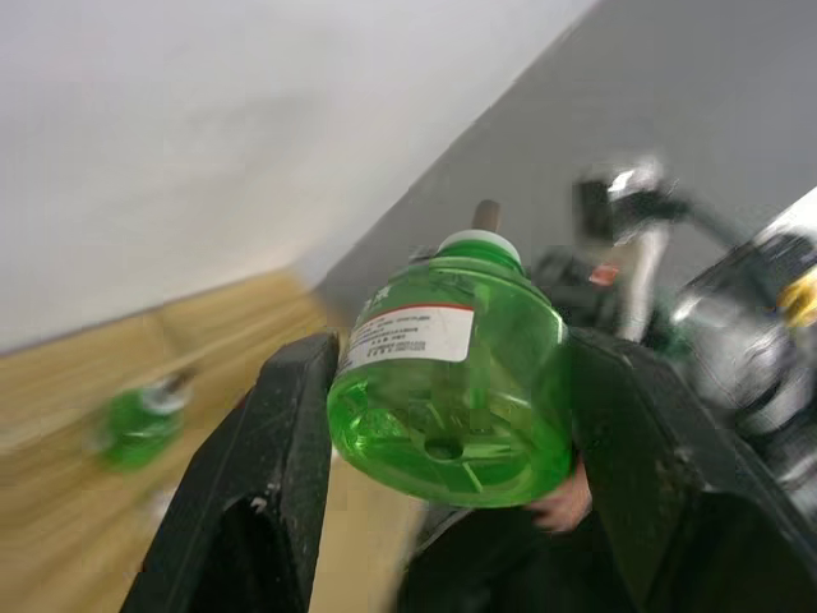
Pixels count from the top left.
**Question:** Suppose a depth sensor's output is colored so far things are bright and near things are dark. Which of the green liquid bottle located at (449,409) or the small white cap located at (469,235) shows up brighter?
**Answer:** the small white cap

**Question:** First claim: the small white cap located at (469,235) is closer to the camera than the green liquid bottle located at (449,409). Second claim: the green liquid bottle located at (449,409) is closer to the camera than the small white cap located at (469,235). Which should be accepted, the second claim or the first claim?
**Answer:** the second claim

